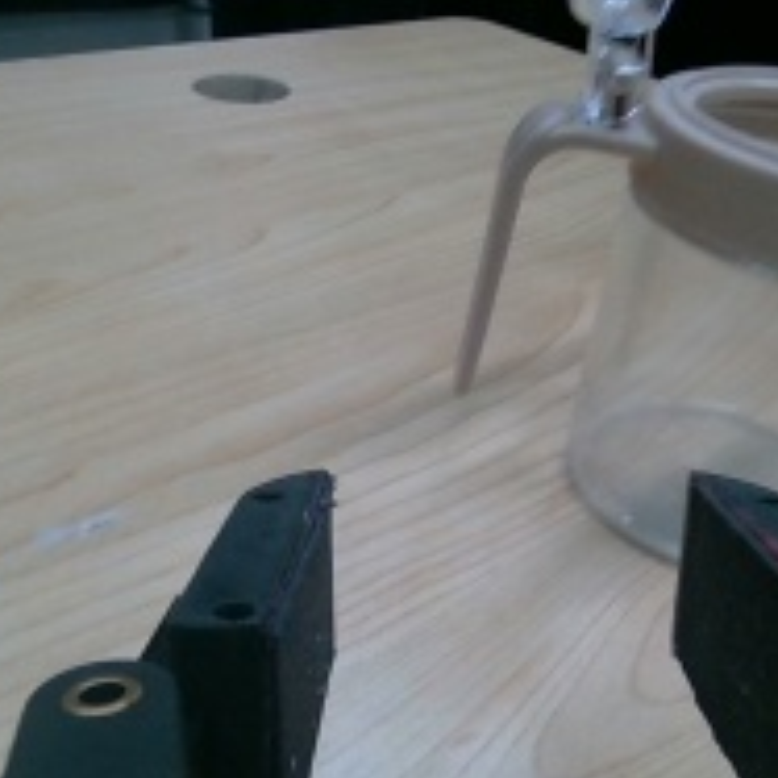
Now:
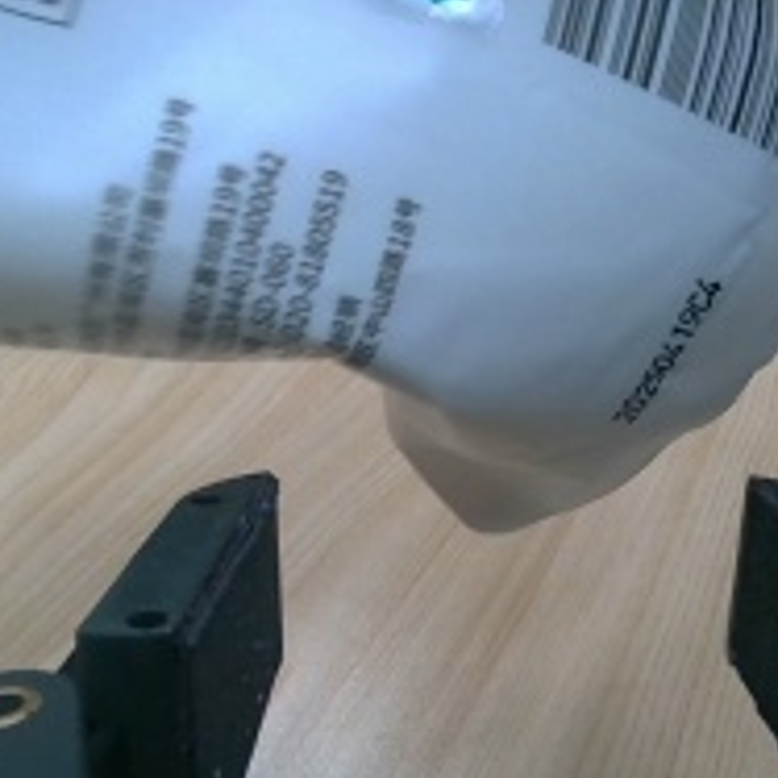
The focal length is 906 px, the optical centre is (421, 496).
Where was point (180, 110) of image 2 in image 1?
out of view
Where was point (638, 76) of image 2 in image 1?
out of view
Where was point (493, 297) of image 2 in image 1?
out of view
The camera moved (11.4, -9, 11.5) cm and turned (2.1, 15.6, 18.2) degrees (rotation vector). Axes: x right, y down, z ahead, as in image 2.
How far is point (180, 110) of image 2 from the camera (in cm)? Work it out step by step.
Same point in image 1: out of view, so can't triangulate
Depth by eye ≈ 8.2 cm
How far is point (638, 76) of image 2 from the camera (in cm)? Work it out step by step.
Same point in image 1: out of view, so can't triangulate
Depth by eye ≈ 8.8 cm
